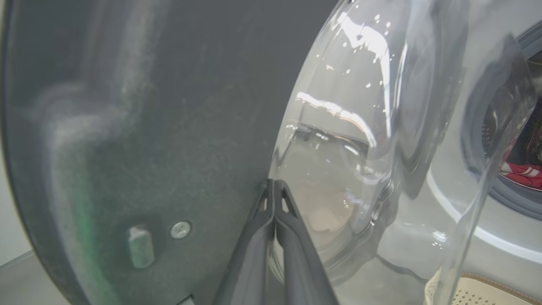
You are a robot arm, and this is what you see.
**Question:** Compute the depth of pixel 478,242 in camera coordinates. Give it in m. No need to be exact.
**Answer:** I'd estimate 0.38 m.

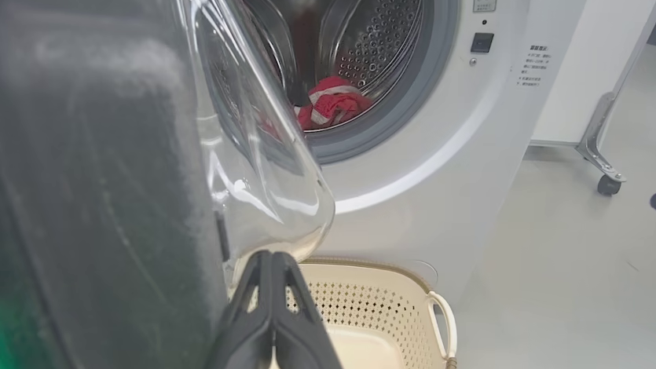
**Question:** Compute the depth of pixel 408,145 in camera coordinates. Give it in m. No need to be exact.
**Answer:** I'd estimate 0.56 m.

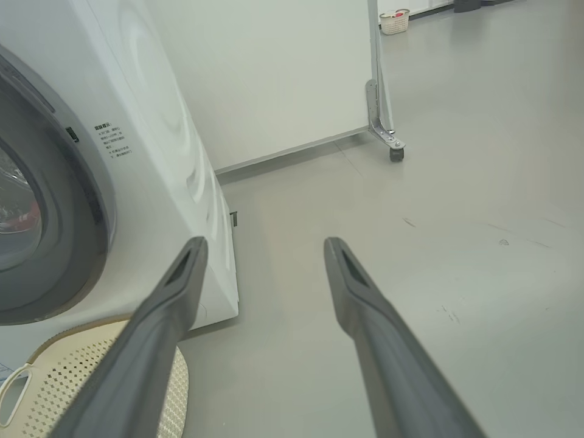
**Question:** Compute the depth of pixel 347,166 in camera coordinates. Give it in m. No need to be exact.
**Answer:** I'd estimate 1.12 m.

